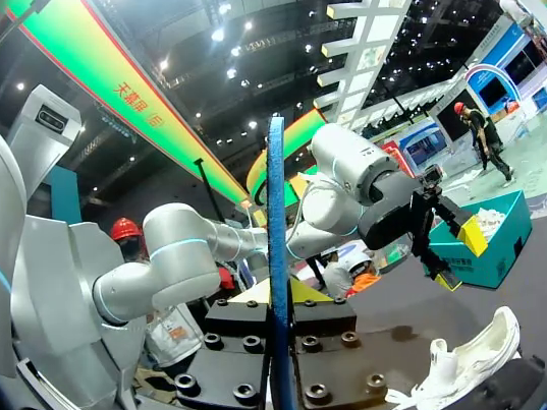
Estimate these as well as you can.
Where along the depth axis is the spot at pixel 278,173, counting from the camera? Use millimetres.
96mm
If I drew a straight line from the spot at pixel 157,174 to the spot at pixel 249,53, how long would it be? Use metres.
5.376m
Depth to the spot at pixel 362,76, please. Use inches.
251.9in
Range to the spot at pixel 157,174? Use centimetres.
730.7cm
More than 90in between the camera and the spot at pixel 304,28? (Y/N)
Y
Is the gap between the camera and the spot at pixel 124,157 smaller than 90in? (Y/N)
N
